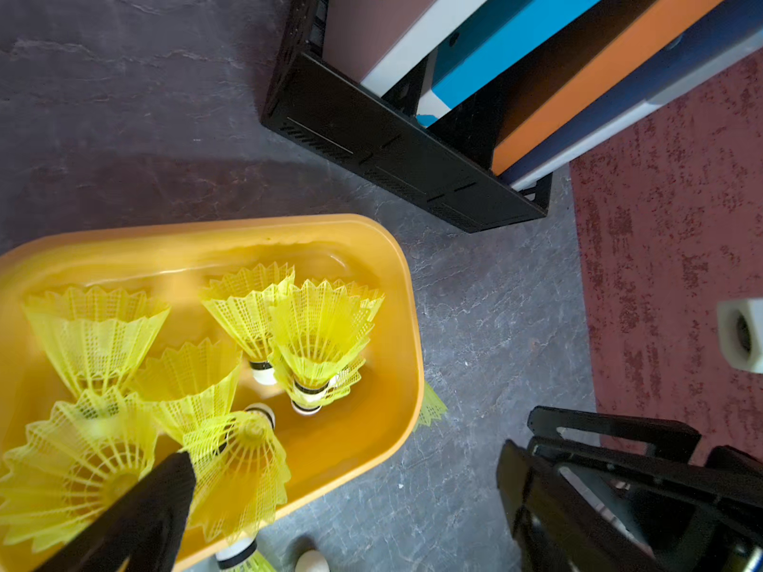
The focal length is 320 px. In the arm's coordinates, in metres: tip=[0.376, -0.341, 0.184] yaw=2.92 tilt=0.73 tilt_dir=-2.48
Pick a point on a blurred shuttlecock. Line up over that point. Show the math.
Blurred shuttlecock: at (240, 474)
Going straight down, the gripper lands at: (233, 371)
Error right in the image ≈ -0.003 m
Error up in the image ≈ -0.055 m
Image right, in the arm's axes = (cos(yaw), sin(yaw)) = (cos(2.92), sin(2.92)) = (-0.976, 0.220)
Image up, in the arm's axes = (-sin(yaw), cos(yaw)) = (-0.220, -0.976)
Move = error right * image right + error up * image up = -0.003 * (-0.976, 0.220) + (-0.055) * (-0.220, -0.976) = (0.015, 0.053) m
Goal = tip + move = (0.376, -0.341) + (0.015, 0.053) = (0.391, -0.288) m
Length of the move = sqrt(0.015^2 + 0.053^2) = 0.055 m
Lined up to begin with (within 0.02 m)? 0.055 >= 0.02, so no
